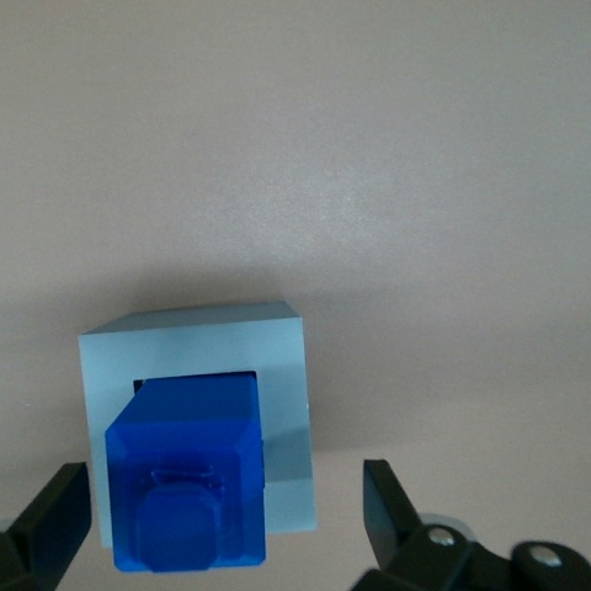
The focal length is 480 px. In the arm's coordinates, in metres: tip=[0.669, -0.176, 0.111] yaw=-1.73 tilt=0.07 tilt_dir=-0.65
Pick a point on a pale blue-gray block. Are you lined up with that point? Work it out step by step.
Pale blue-gray block: at (256, 337)
Going straight down, the gripper lands at: (230, 459)
Offset right in the picture ≈ 0.010 m
Offset up in the picture ≈ 0.032 m
Picture right, in the arm's axes = (cos(yaw), sin(yaw)) = (cos(-1.73), sin(-1.73)) = (-0.159, -0.987)
Picture up, in the arm's axes = (-sin(yaw), cos(yaw)) = (0.987, -0.159)
Move = offset right × picture right + offset up × picture up = 0.010 × (-0.159, -0.987) + 0.032 × (0.987, -0.159) = (0.030, -0.015) m
Target = tip + move = (0.669, -0.176) + (0.030, -0.015) = (0.699, -0.191) m
Distance to move = √(0.030² + (-0.015)²) = 0.034 m
Lined up (within 0.02 m)? 0.034 ≥ 0.02, so no
